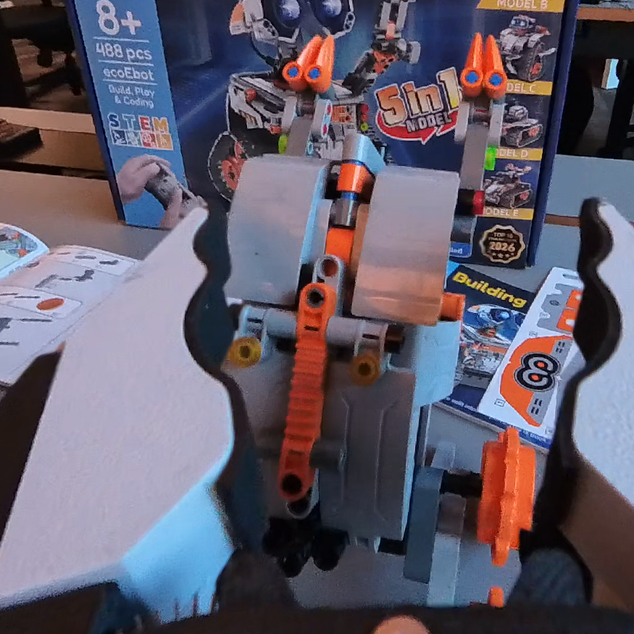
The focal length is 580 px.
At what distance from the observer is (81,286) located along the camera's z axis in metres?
0.401

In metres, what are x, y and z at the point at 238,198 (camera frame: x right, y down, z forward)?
(-0.021, -0.034, 0.168)

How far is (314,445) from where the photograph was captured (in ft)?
0.504

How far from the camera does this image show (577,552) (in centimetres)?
7.6

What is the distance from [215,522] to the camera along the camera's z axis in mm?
76

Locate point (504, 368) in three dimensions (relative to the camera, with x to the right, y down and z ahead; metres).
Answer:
(0.104, 0.027, 0.312)

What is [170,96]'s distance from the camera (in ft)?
1.320

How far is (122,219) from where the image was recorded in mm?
481

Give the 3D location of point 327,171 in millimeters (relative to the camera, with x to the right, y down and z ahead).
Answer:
(4, -43, 167)

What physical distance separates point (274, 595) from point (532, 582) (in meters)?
0.026

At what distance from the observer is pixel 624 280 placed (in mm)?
94

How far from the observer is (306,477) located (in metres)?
0.154

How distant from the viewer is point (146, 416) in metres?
0.084
